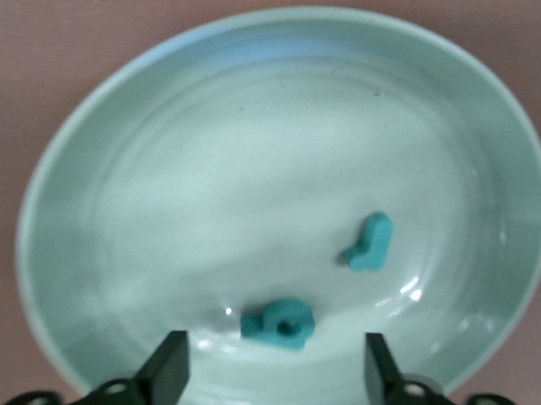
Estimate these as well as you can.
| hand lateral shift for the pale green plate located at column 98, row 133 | Left 2.0 inches |
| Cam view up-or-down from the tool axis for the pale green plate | Up |
